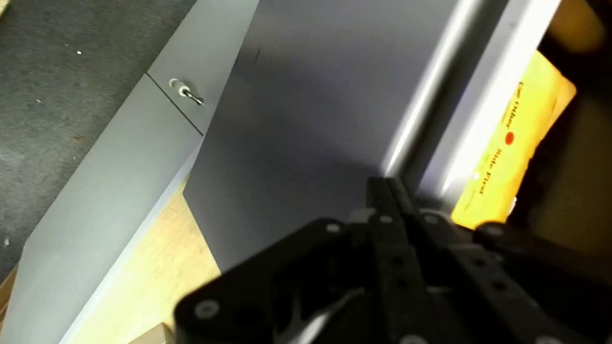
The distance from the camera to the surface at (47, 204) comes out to 47.7 inches.
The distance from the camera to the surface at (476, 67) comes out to 5.8 inches.
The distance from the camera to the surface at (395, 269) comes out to 3.6 inches.
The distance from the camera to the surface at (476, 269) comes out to 3.7 inches.
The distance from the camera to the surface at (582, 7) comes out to 15.2 inches.
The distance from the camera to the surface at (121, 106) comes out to 46.8 inches.
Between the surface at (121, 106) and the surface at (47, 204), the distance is 15.5 inches.
